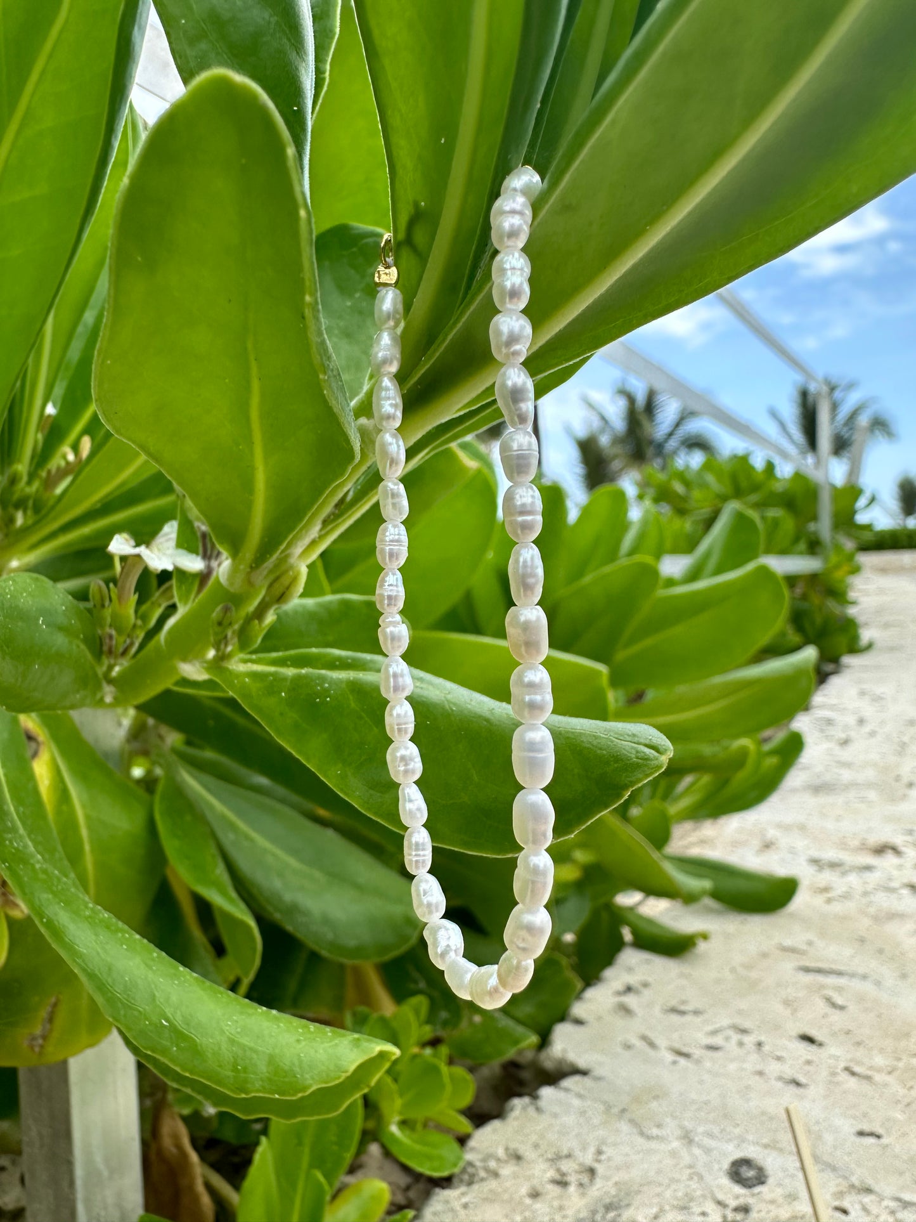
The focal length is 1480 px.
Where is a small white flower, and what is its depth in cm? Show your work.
Location: (159, 552)
Opposite edges: (111, 541), (203, 560)
Size in pixels = √((203 − 111)² + (560 − 541)²) = 94 px
Physical size ≈ 1.4 cm
Distance from the camera = focal length × physical size / size in pixels = 1480 × 1.4 / 94 = 22.0 cm
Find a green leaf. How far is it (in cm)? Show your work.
Location: (224, 324)
Opposite edges: (194, 82), (253, 566)
Size in pixels = √((253 − 194)² + (566 − 82)²) = 488 px
Physical size ≈ 5.5 cm
Distance from the camera = focal length × physical size / size in pixels = 1480 × 5.5 / 488 = 16.7 cm
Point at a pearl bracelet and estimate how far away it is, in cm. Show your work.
Location: (518, 619)
Opposite edges: (482, 1004), (506, 179)
Size in pixels = √((506 − 482)² + (1004 − 179)²) = 825 px
Physical size ≈ 9.9 cm
Distance from the camera = focal length × physical size / size in pixels = 1480 × 9.9 / 825 = 17.8 cm
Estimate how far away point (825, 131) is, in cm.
16.7
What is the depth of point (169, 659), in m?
0.217
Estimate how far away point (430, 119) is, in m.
0.177
